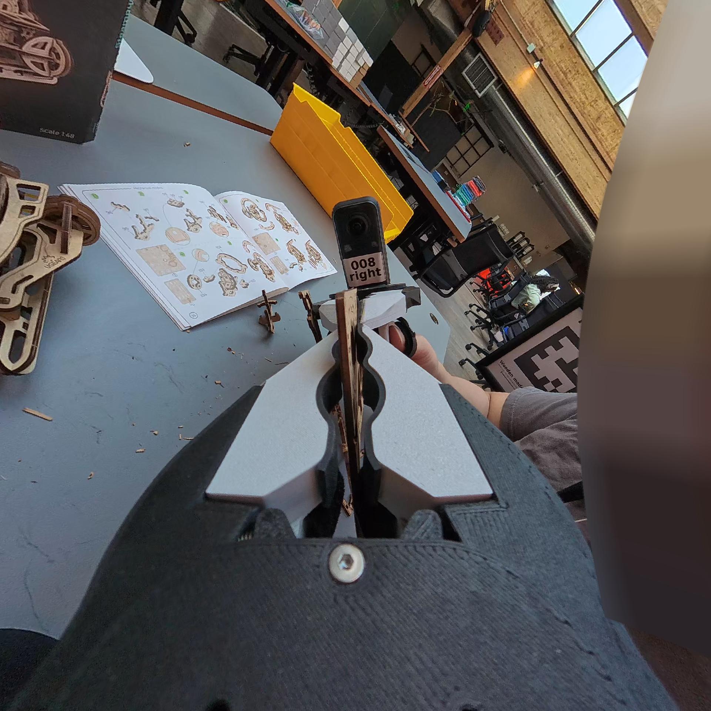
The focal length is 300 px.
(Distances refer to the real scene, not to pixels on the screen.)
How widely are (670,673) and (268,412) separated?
12.88 inches

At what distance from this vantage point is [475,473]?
0.224ft

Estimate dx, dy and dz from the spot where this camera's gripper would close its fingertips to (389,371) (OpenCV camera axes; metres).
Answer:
(0.012, 0.020, -0.051)

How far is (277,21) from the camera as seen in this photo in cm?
192.0

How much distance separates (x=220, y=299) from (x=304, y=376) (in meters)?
0.21

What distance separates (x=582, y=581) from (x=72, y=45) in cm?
37.7

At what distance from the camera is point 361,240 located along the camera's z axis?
0.28 metres

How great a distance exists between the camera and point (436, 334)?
0.71 metres

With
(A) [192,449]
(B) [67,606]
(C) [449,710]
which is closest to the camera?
(C) [449,710]

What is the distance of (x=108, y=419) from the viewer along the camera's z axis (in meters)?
0.18

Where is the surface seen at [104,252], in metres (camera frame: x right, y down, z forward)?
(-0.192, -0.078, 0.227)

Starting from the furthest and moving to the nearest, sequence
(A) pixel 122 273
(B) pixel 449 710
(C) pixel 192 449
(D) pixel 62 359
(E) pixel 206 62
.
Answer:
(E) pixel 206 62 → (A) pixel 122 273 → (D) pixel 62 359 → (C) pixel 192 449 → (B) pixel 449 710

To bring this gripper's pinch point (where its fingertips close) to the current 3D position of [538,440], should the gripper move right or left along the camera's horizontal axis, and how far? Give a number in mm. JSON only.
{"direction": "right", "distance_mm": 225}

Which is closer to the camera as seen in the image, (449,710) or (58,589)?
(449,710)

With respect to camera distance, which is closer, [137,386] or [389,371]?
[389,371]

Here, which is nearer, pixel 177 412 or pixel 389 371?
pixel 389 371

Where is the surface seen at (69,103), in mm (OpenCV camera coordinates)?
(-222, -196, 232)

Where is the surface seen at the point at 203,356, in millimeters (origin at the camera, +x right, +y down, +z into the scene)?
(-124, 0, 243)

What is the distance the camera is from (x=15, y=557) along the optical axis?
0.13 m

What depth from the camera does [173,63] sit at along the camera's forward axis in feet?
1.51

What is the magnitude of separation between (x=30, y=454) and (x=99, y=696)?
0.552ft

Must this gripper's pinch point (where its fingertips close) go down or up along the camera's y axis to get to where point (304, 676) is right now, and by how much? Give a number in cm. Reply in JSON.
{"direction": "down", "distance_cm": 5.7}

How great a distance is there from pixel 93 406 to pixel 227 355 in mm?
100

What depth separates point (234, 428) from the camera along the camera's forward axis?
0.265 feet

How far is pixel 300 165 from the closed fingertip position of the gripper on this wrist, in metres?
0.56

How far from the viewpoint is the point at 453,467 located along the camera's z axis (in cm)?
7.0

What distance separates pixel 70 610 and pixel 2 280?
0.518 ft
